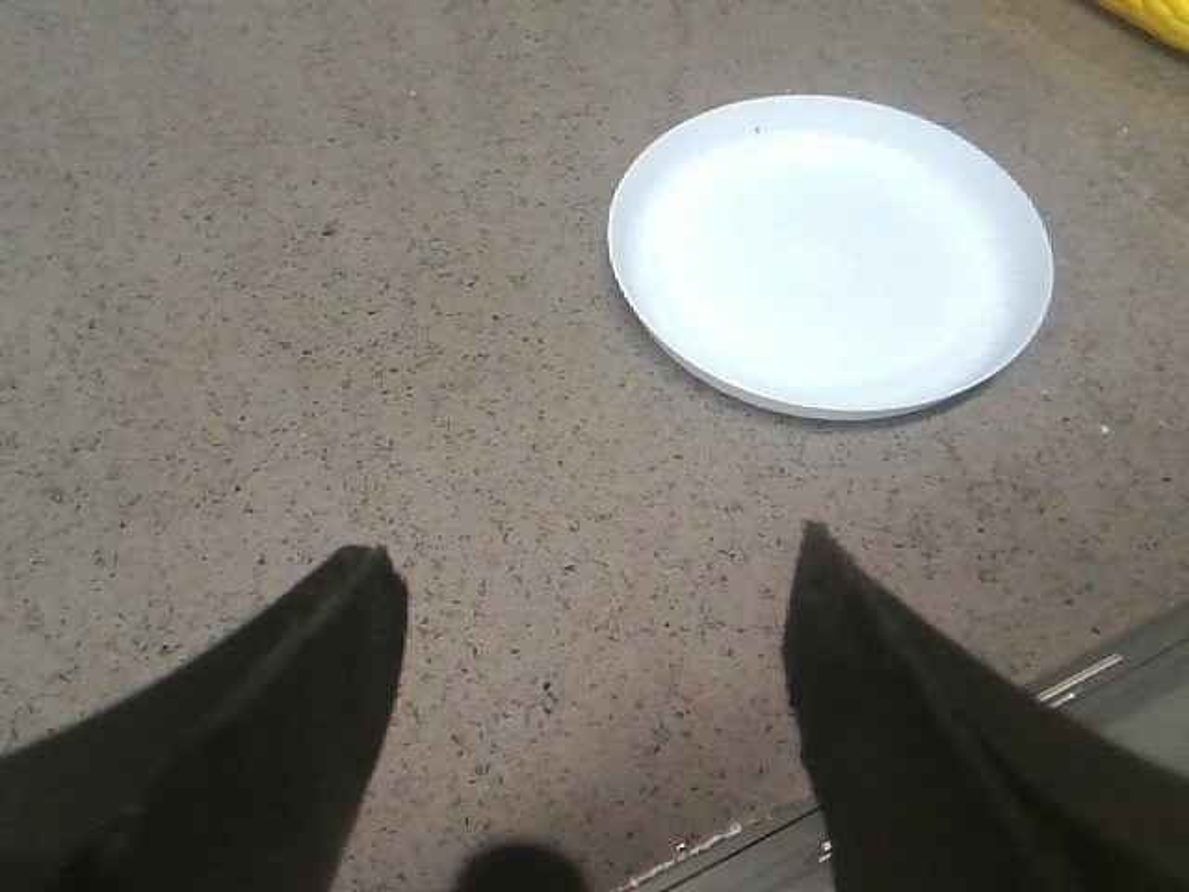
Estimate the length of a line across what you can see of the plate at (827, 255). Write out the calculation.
Physical span: about 18.1 cm
Edge pixels: (612, 258), (1050, 258)
Span in pixels = 1050 - 612 = 438 px
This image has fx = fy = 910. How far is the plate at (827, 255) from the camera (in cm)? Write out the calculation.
Distance = focal length * physical span / span in pixels = 910 * 18.1 / 438 = 37.6 cm
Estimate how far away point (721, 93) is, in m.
0.468
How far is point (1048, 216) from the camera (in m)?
0.415
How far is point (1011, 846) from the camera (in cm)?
6.9
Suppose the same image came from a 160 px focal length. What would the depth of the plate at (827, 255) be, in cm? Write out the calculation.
Distance = focal length * physical span / span in pixels = 160 * 18.1 / 438 = 6.6 cm
